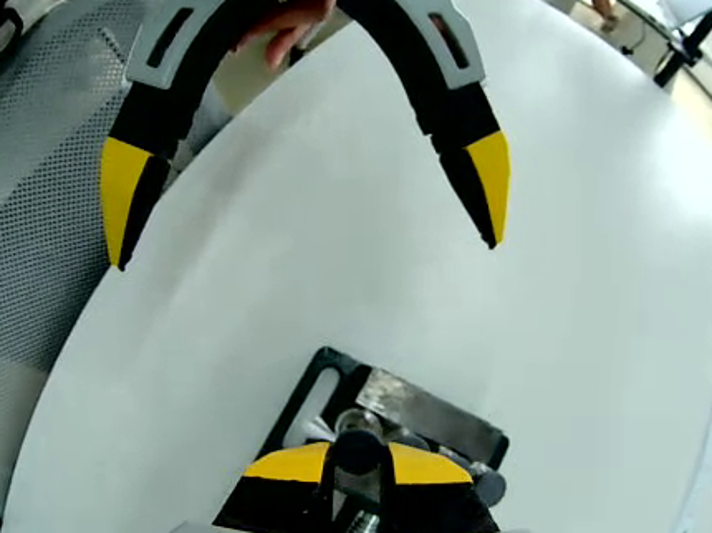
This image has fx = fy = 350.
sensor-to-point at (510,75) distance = 32.9 cm
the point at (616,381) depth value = 22.2 cm
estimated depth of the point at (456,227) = 24.9 cm
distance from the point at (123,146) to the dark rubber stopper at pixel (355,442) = 13.9 cm
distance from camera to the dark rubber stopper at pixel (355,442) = 11.8 cm
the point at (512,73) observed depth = 33.0 cm
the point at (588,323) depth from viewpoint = 23.6 cm
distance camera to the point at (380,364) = 21.1 cm
